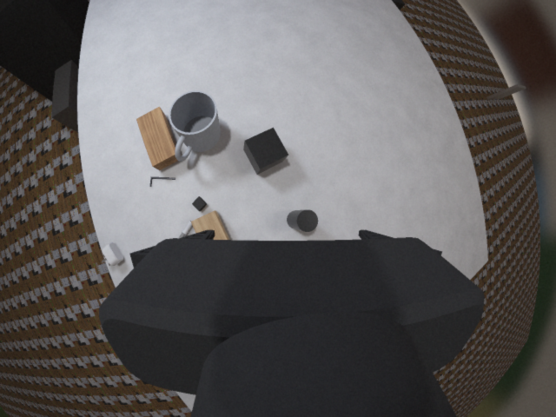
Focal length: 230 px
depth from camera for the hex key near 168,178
It's roughly 16.5 inches from the lens.
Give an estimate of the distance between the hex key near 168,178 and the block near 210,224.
Around 5.3 inches.
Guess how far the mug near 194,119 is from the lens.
Looks like 16.9 inches.
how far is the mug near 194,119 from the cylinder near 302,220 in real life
About 11.9 inches, straight-line.
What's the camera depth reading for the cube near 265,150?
I'd estimate 15.7 inches.
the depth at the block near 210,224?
Estimated at 15.6 inches.
